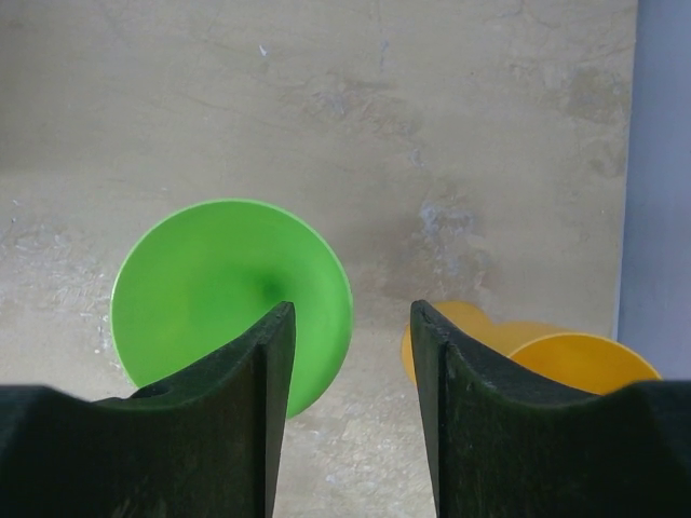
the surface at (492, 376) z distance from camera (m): 0.08
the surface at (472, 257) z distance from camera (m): 0.32
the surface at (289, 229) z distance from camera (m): 0.16
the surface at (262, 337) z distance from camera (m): 0.11
